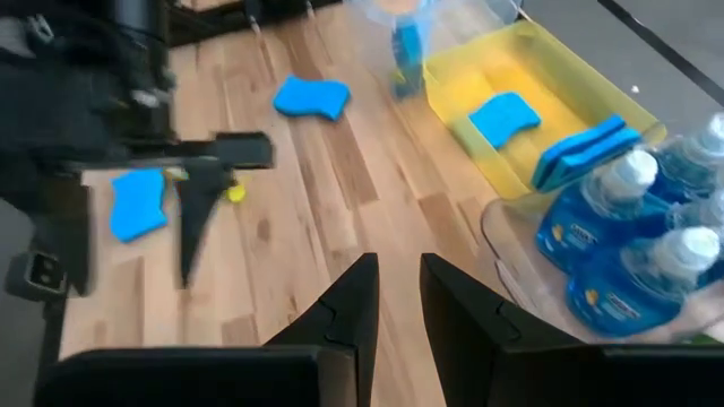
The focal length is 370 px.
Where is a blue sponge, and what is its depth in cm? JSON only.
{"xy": [137, 214], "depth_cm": 48.0}
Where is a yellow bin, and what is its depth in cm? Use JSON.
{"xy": [514, 60], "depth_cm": 57.0}
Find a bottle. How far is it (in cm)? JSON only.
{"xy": [631, 286], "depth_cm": 28.9}
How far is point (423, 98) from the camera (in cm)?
56.0
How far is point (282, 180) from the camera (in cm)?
50.5
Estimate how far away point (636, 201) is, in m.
0.282
